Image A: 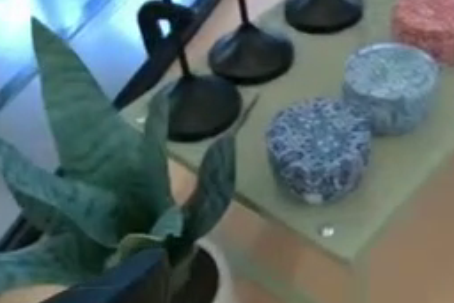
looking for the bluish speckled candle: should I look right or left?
right

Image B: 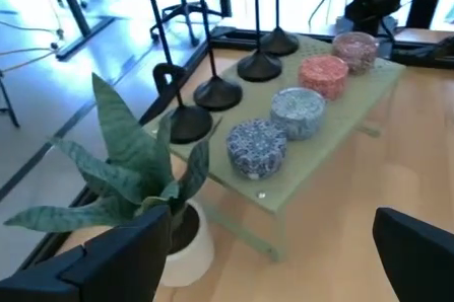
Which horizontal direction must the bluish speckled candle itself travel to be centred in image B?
left

